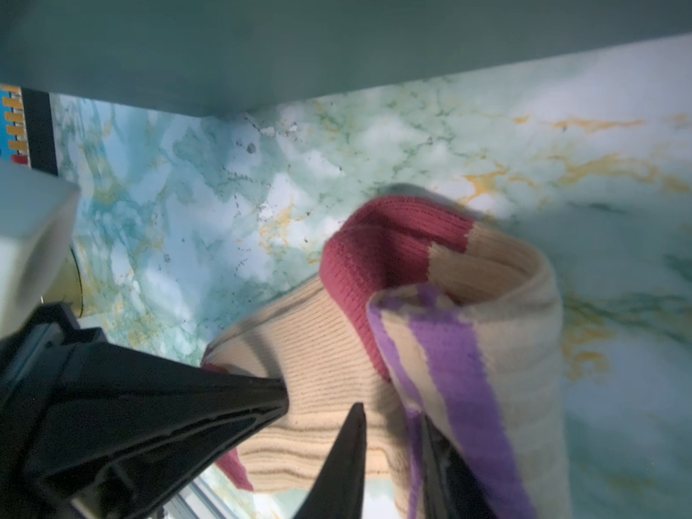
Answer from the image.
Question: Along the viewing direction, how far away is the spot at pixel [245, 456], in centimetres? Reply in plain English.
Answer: The depth is 17.8 cm.

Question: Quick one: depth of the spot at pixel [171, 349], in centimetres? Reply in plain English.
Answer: Looks like 25.3 cm.

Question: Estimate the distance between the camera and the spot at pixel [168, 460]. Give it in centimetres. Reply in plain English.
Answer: It's about 14.6 cm away.

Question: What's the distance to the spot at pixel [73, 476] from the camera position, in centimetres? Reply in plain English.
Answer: The spot at pixel [73, 476] sits about 11.3 cm away.

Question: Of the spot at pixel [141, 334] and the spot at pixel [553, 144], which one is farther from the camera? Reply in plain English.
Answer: The spot at pixel [141, 334] is the more distant one.

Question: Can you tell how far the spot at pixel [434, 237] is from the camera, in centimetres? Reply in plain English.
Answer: It's about 8.9 cm away.

